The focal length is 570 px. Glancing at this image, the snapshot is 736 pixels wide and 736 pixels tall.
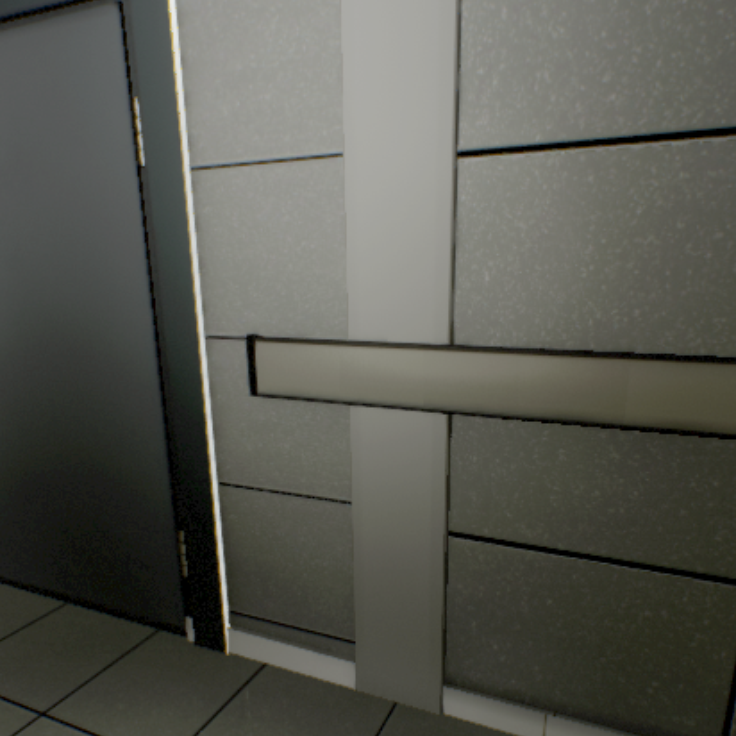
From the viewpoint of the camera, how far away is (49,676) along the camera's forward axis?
6.25 feet

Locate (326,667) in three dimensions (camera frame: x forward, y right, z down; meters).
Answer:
(1.82, -0.14, 1.01)

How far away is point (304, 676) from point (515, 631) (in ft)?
2.54

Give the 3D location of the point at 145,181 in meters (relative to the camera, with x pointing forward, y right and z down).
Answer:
(1.87, -0.67, -0.55)

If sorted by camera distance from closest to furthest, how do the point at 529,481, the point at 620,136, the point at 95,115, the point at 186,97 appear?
the point at 620,136 → the point at 529,481 → the point at 186,97 → the point at 95,115

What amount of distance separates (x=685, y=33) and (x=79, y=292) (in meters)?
1.87

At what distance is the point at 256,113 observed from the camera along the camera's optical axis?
1.68 meters

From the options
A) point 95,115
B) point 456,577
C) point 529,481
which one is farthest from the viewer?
point 95,115

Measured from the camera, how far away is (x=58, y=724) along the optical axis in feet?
5.51

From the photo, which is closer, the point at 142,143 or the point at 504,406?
the point at 504,406

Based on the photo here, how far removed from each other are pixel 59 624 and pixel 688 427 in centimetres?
234

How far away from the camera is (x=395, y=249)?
1525 mm

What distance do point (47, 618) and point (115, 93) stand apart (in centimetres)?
193

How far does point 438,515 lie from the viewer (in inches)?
61.8

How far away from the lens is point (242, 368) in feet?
5.97

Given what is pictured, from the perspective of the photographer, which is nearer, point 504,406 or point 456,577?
point 504,406

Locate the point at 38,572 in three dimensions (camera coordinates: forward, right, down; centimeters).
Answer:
(241, -138, 88)

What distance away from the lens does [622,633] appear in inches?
55.7

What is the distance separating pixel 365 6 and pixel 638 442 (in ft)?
4.05

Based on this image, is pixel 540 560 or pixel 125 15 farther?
pixel 125 15

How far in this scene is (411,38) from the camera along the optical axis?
1441mm

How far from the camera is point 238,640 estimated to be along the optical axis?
6.49 ft

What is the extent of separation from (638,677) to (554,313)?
1.00 meters
